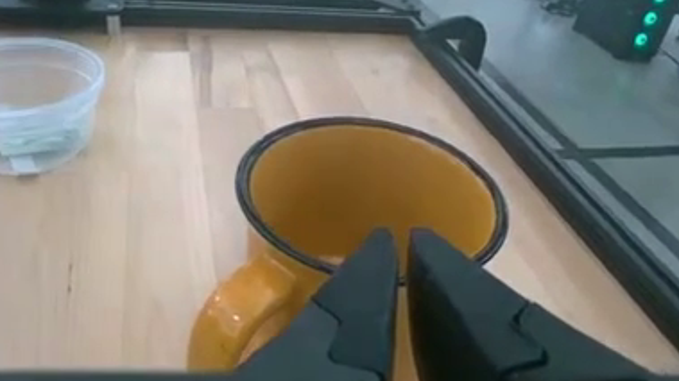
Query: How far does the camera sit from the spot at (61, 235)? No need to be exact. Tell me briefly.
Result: Around 0.32 m.
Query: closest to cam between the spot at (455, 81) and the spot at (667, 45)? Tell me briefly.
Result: The spot at (455, 81).
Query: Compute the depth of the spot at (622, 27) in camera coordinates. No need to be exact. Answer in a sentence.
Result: The camera is 3.19 m from the spot at (622, 27).
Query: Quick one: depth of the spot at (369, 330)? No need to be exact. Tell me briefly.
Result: About 0.07 m.
